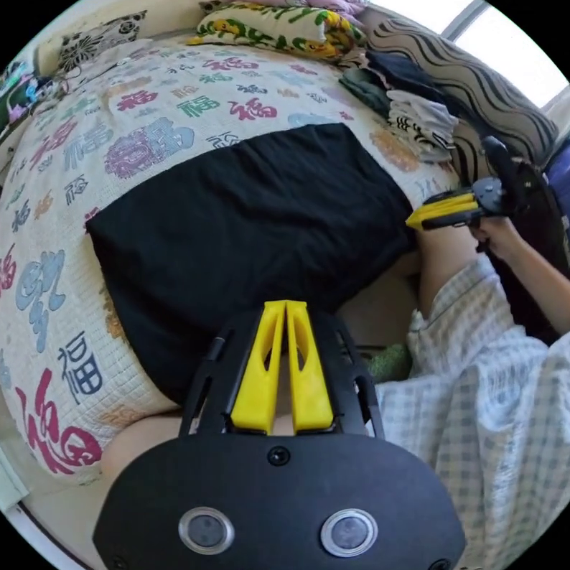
Question: How far is the surface at (110, 376) from me, looking through this camera?
(A) 39cm
(B) 17cm
(C) 59cm
(D) 26cm
Answer: (B)

Question: Tell me the distance from the viewpoint to the black t-shirt seen at (253, 219).
(A) 121cm
(B) 27cm
(C) 57cm
(D) 256cm
Answer: (B)

Question: Does the gap between the lens and the surface at (197, 159) exceed 12cm?
(A) Yes
(B) No
Answer: (A)

